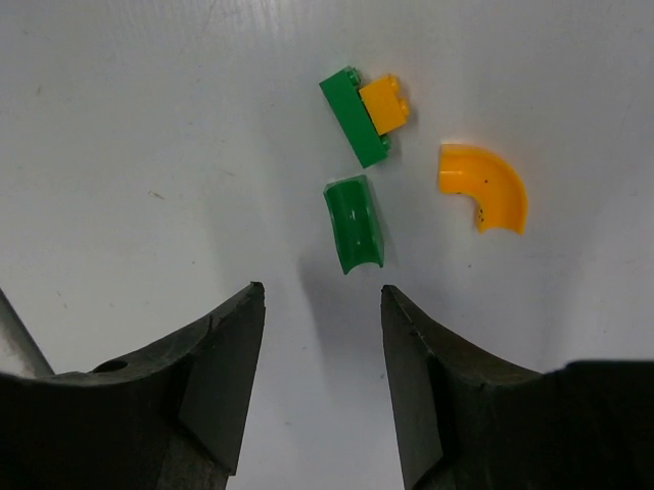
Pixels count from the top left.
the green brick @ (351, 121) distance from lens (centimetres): 13.1
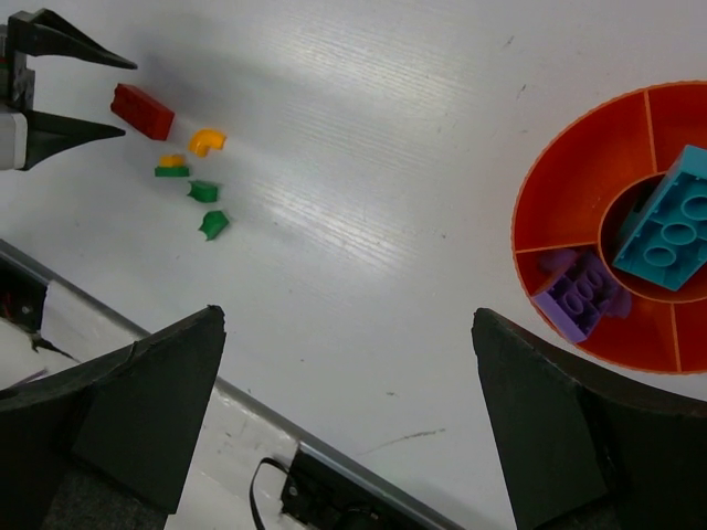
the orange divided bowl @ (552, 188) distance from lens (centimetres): 26.0
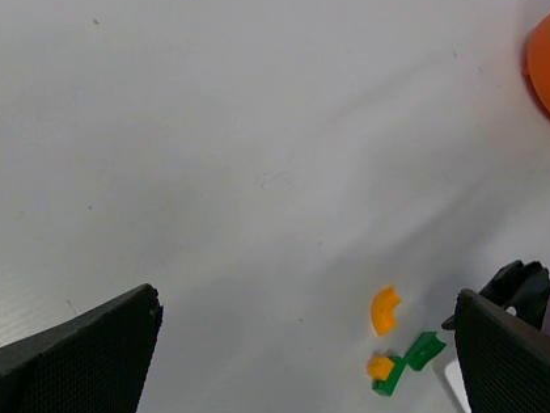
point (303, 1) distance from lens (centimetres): 47.3
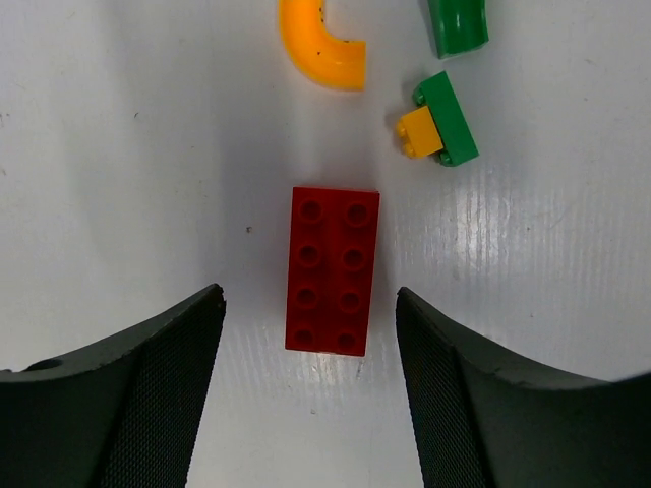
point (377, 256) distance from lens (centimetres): 16.4
